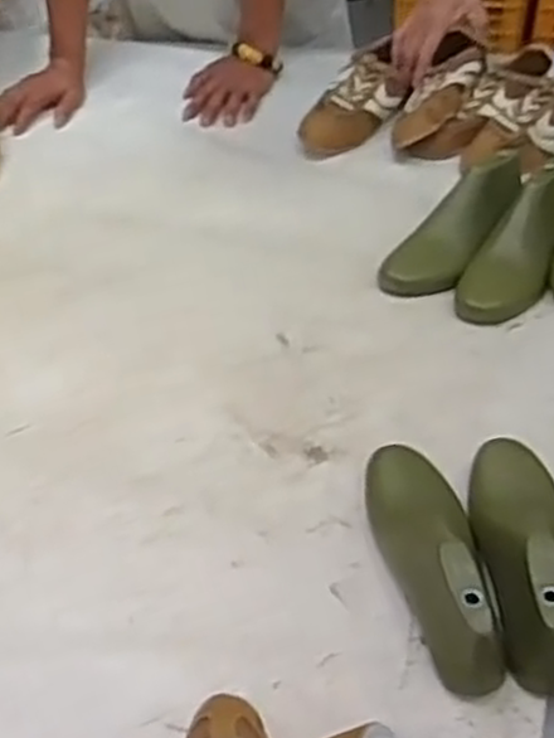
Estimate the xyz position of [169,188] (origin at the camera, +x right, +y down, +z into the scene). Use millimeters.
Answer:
(-140, -227, 1261)

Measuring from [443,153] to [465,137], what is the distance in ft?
0.132

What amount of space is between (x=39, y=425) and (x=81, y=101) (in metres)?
0.729

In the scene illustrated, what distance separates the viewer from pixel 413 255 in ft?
3.551

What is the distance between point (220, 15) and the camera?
152.7 cm

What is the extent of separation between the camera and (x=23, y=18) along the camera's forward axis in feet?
7.355

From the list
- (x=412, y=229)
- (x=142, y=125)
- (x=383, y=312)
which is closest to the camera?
(x=383, y=312)

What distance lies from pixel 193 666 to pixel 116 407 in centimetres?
29.2

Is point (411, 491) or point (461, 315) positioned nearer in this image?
point (411, 491)

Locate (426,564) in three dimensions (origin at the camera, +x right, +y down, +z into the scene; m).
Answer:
(0.118, 0.156, 0.733)

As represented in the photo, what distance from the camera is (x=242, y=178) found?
126.8cm

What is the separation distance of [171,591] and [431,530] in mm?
224

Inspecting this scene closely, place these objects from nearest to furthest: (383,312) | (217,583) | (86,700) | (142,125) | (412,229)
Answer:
(86,700), (217,583), (383,312), (412,229), (142,125)

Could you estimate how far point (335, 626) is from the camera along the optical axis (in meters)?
0.758

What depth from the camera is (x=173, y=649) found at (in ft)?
2.444

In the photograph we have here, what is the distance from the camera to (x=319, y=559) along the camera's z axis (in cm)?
80.6

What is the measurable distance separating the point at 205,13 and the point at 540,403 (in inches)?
35.96

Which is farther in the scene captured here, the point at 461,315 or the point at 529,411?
the point at 461,315

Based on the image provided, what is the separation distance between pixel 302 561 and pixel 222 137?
2.441 feet

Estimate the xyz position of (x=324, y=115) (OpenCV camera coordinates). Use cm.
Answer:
(6.2, -33.2, 133.4)

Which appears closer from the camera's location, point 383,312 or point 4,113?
point 383,312

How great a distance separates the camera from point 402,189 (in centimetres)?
124.4

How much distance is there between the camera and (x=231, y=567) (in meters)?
0.801
